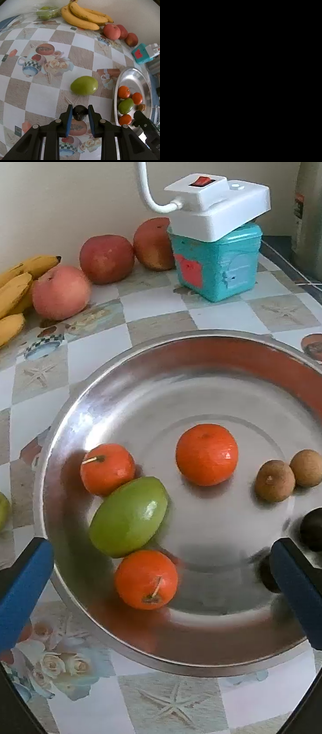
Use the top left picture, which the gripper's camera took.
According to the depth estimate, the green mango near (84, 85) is 5.2 inches from the camera.
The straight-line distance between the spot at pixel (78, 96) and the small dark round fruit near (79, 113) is 2.0 inches.
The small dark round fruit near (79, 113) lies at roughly 4.2 inches from the camera.
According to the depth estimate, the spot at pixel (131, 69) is 7.6 inches from the camera.
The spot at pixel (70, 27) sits 8.5 inches from the camera.
